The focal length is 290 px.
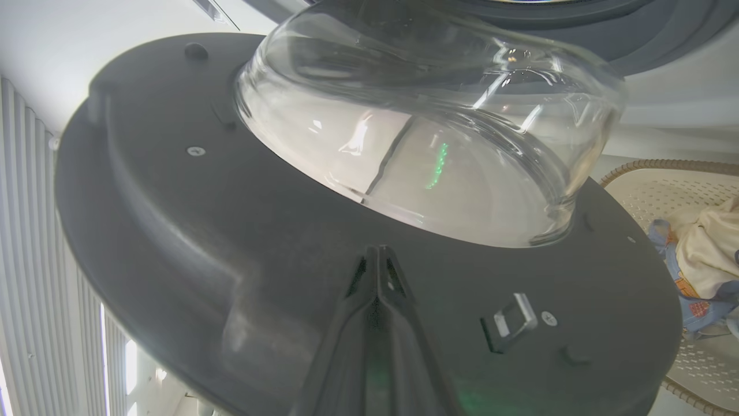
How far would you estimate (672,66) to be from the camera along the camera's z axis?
0.758ft

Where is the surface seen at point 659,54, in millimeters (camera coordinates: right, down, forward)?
(242, -147, 220)

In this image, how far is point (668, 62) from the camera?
0.221 m

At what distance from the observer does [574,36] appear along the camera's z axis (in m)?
0.258

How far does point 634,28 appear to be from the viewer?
9.11 inches

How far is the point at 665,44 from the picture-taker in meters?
0.209

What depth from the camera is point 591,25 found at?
0.834 feet

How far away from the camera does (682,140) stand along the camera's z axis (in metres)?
0.344

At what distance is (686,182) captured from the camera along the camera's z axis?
1.081 feet

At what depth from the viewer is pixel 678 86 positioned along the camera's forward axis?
250 millimetres
